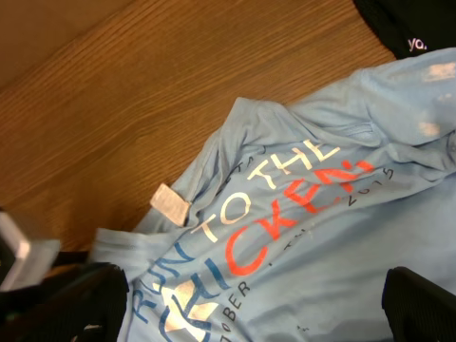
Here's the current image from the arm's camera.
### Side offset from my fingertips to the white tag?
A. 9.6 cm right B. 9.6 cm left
B

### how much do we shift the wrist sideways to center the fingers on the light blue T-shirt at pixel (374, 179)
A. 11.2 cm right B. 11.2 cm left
A

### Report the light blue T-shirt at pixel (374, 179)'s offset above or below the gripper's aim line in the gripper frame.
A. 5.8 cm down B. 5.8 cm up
A

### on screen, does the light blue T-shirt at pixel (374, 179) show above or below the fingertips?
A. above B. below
A

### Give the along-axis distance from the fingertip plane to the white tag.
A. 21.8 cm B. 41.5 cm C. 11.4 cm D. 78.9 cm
A

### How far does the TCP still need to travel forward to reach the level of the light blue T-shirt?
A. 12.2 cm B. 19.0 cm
B

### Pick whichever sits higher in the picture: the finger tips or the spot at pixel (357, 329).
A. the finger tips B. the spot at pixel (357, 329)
A

